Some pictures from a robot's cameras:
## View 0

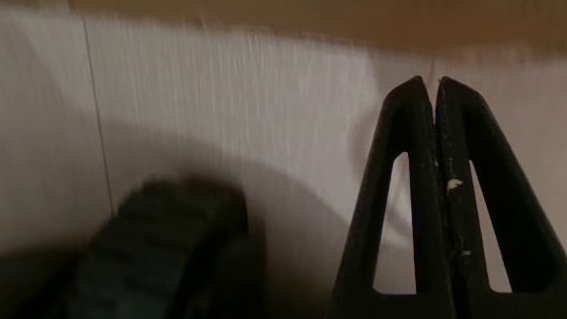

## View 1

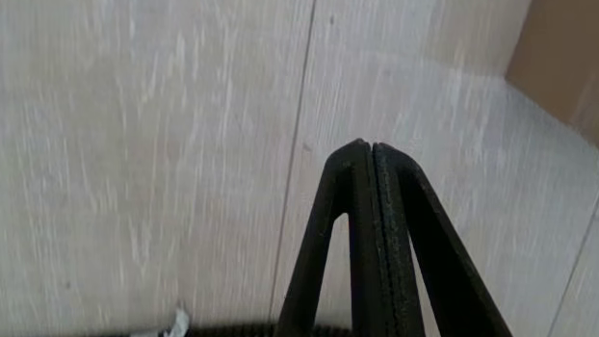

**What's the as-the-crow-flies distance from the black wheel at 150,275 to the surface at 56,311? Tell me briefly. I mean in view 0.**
approx 5.8 centimeters

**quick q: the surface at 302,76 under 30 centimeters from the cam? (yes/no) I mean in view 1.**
no

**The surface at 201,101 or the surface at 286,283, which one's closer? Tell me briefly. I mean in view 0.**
The surface at 201,101 is closest.

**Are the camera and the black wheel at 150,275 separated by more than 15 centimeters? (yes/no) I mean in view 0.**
yes

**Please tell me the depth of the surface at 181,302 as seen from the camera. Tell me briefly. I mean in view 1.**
About 41.5 centimeters from the camera.

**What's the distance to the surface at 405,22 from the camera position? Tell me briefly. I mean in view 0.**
It's about 16.9 centimeters away.

